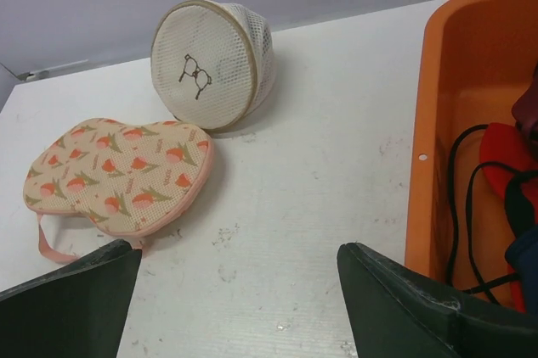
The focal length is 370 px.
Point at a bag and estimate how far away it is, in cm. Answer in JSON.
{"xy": [212, 54], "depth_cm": 45.7}
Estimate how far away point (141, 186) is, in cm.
45.8
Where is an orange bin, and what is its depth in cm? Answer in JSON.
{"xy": [488, 36], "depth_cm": 35.7}
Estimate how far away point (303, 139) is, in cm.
46.5
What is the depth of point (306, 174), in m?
0.440
